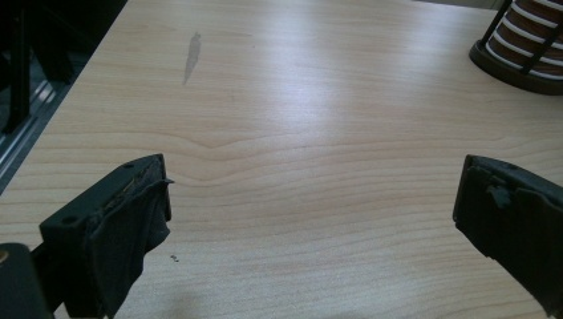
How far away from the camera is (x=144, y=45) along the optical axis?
247mm

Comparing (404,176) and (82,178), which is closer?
(82,178)

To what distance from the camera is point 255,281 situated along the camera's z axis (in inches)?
4.78

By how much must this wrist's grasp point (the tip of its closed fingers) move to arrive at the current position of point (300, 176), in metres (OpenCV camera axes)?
(0.001, 0.008, 0.055)

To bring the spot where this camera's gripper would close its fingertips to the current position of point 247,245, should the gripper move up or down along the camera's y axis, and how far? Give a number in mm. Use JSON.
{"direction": "down", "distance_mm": 37}

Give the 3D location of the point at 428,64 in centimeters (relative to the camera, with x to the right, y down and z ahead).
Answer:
(15.3, -10.0, 30.0)

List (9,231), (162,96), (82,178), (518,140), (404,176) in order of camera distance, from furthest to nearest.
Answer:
(518,140), (162,96), (404,176), (82,178), (9,231)

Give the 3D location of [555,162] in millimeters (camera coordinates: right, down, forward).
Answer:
(200, 2, 209)

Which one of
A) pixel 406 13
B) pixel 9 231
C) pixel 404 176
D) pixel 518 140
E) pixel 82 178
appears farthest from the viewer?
pixel 406 13

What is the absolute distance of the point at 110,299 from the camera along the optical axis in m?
0.06

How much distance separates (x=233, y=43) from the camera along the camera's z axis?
0.27 m

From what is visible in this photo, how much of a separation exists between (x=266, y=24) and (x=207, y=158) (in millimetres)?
211

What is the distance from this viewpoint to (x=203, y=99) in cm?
20.6

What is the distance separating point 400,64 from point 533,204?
257mm

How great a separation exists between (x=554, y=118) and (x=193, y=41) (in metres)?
0.33

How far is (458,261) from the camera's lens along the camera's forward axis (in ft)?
0.46

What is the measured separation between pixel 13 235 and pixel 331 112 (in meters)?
0.19

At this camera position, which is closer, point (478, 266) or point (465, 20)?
point (478, 266)

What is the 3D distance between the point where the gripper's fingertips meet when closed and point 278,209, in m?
0.04

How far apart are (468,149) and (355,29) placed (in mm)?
204

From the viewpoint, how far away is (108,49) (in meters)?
0.23

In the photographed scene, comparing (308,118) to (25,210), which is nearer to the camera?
(25,210)

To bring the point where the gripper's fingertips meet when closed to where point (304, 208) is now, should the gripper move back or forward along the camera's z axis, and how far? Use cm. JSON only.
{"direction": "forward", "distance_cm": 4.0}

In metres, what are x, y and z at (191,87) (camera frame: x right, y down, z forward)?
(-0.067, -0.054, 0.213)

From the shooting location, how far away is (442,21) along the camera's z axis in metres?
0.41

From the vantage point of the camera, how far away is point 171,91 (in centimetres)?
20.8

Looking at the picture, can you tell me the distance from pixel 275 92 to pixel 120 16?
7.30 inches
